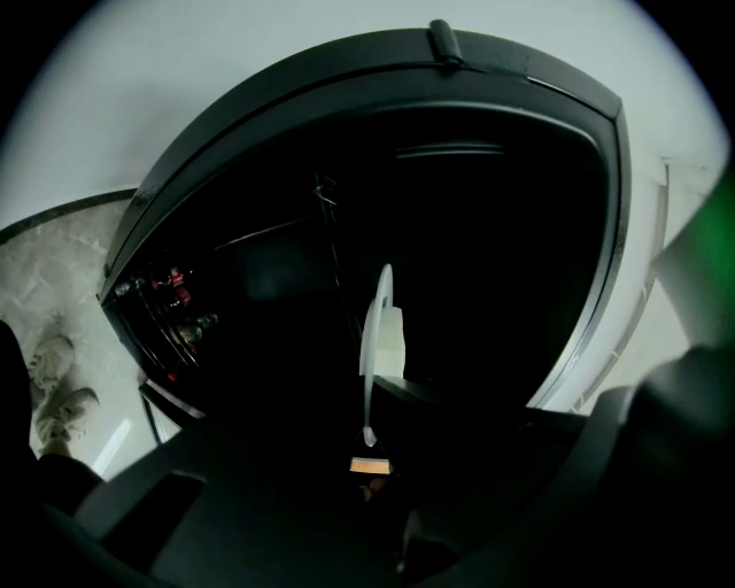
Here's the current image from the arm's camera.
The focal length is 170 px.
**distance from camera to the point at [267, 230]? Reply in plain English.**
The range from the camera to the point at [267, 230] is 37.6 centimeters.

